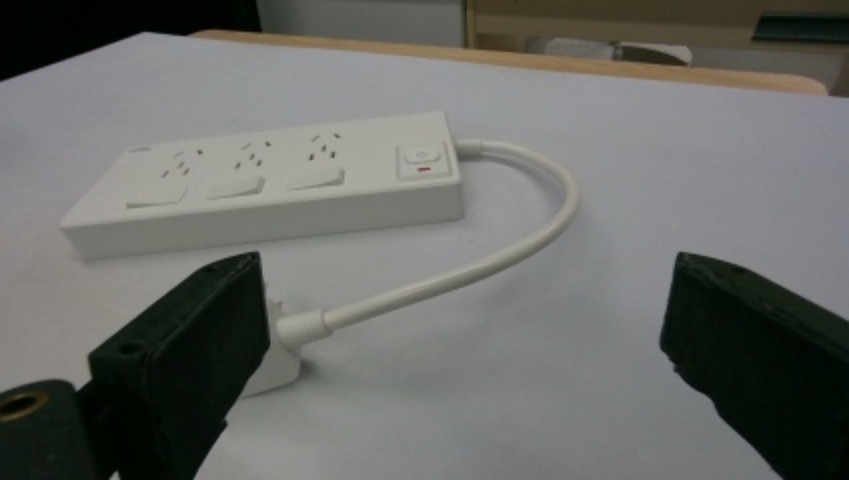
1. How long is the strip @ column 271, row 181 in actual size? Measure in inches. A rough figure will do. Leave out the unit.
8
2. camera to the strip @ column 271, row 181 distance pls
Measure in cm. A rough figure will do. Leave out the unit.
24
